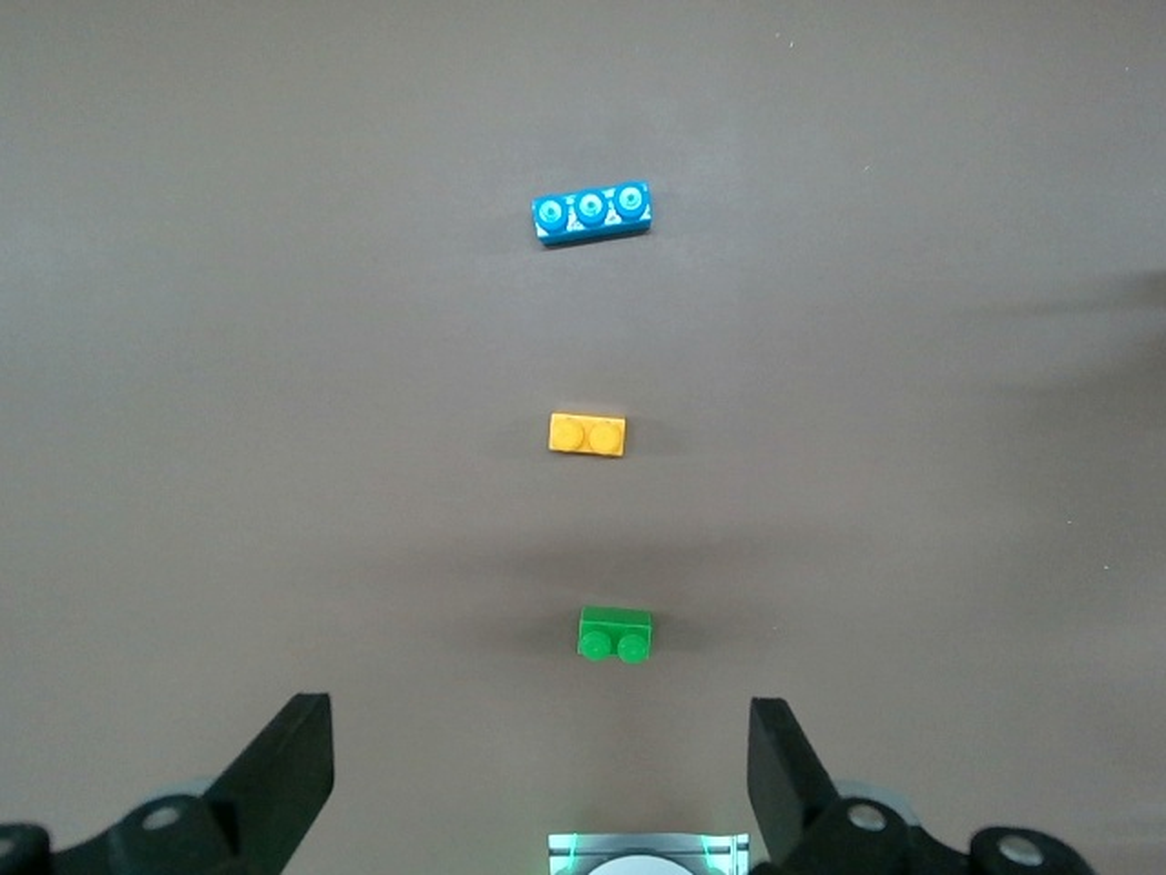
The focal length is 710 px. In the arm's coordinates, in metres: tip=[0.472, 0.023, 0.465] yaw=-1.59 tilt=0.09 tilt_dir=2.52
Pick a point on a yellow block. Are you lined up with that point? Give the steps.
Yellow block: pixel (596, 436)
Spot straight below the gripper: (603, 433)
Gap right in the image: about -0.007 m
Gap up in the image: about -0.002 m
Image right, in the arm's axes = (cos(yaw), sin(yaw)) = (cos(-1.59), sin(-1.59)) = (-0.019, -1.000)
Image up, in the arm's axes = (-sin(yaw), cos(yaw)) = (1.000, -0.019)
Move = gap right * image right + gap up * image up = -0.007 * (-0.019, -1.000) + (-0.002) * (1.000, -0.019) = (-0.002, 0.007) m
Target = tip + move = (0.472, 0.023) + (-0.002, 0.007) = (0.470, 0.030) m
Distance to move = sqrt((-0.002)^2 + 0.007^2) = 0.007 m
Lined up (within 0.02 m)? 0.007 < 0.02, so yes
